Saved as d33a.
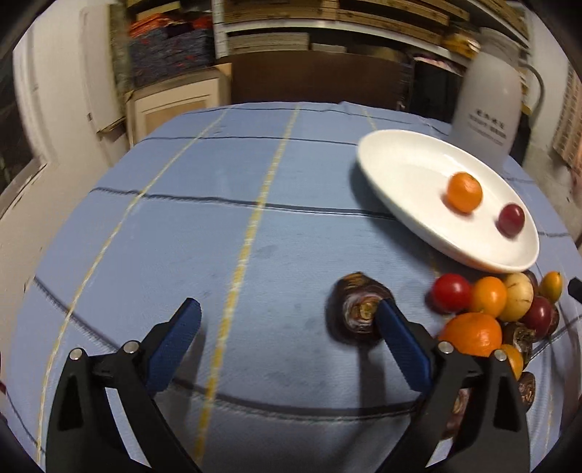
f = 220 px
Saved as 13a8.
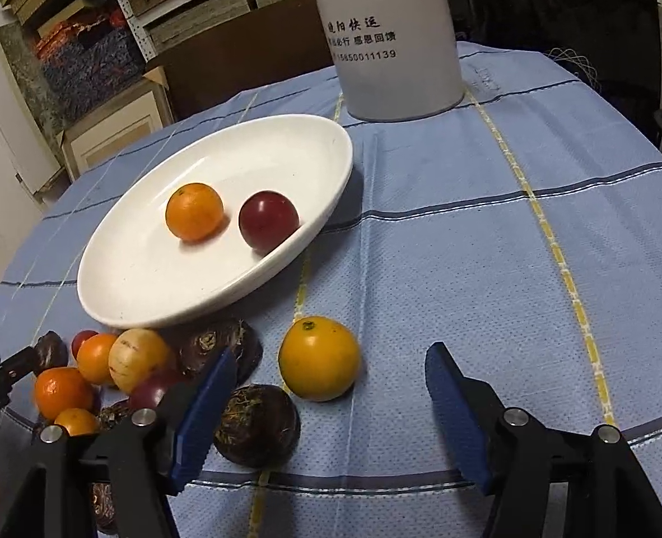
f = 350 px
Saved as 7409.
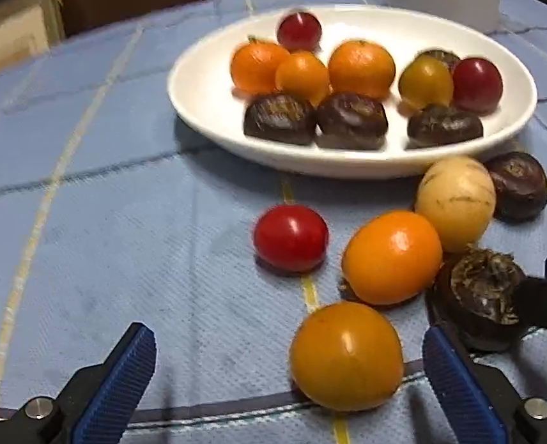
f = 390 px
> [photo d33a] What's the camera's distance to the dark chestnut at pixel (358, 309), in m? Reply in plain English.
Around 0.117 metres.
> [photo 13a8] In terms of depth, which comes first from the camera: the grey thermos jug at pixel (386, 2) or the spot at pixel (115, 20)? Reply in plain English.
Pretty sure it's the grey thermos jug at pixel (386, 2).
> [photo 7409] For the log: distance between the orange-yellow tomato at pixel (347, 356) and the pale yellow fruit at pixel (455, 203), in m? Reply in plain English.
Somewhere around 0.078 metres.
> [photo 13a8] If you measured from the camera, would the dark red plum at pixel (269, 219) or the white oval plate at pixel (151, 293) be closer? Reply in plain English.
The closer one is the dark red plum.
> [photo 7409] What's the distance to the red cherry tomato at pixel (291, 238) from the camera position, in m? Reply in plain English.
Looks like 0.159 metres.
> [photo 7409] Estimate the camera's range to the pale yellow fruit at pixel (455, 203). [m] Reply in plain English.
Approximately 0.146 metres.
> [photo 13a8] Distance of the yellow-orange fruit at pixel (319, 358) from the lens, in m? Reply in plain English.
It's about 0.137 metres away.
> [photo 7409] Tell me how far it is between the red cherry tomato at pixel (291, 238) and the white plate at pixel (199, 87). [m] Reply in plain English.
My estimate is 0.163 metres.
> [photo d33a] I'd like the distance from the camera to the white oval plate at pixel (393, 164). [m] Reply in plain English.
Somewhere near 0.249 metres.
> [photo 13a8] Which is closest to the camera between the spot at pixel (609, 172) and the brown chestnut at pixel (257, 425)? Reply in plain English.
I'd say the brown chestnut at pixel (257, 425).
